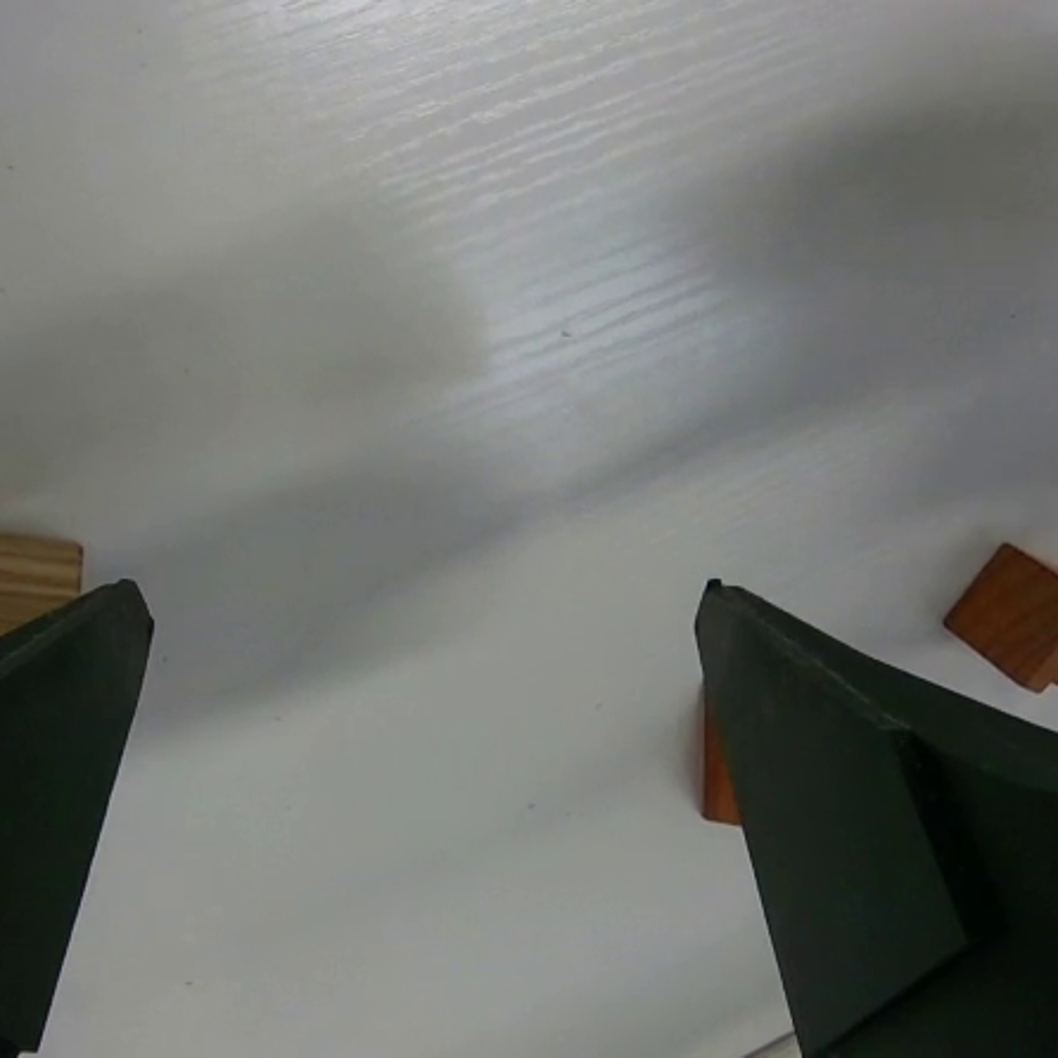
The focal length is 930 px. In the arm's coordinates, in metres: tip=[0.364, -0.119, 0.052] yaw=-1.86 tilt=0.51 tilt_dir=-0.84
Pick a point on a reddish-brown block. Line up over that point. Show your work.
Reddish-brown block: pixel (1049, 629)
Going straight down, the gripper lands at: (362, 489)
Offset right in the picture ≈ 0.177 m
Offset up in the picture ≈ -0.057 m
Picture right, in the arm's axes = (cos(yaw), sin(yaw)) = (cos(-1.86), sin(-1.86)) = (-0.285, -0.958)
Picture up, in the arm's axes = (-sin(yaw), cos(yaw)) = (0.958, -0.285)
Move = offset right × picture right + offset up × picture up = 0.177 × (-0.285, -0.958) + (-0.057) × (0.958, -0.285) = (-0.105, -0.153) m
New position = tip + move = (0.364, -0.119) + (-0.105, -0.153) = (0.259, -0.272) m
Length of the move = √((-0.105)² + (-0.153)²) = 0.186 m
Lined up before the move (within 0.02 m)? 0.186 ≥ 0.02, so no
